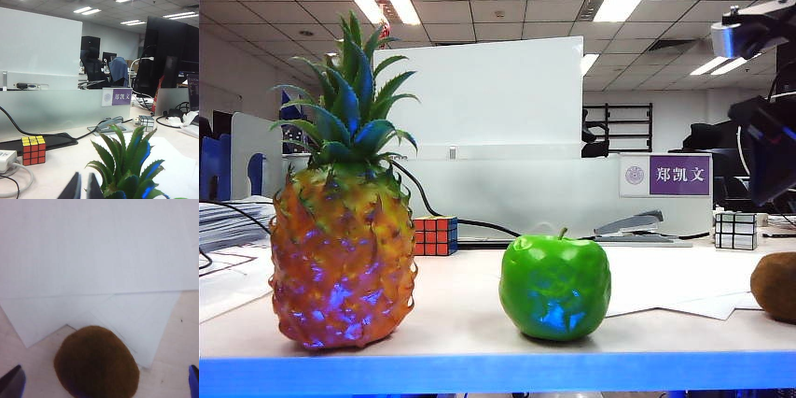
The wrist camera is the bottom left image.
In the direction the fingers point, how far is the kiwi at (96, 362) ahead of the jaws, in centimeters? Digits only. 4.0
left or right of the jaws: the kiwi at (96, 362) left
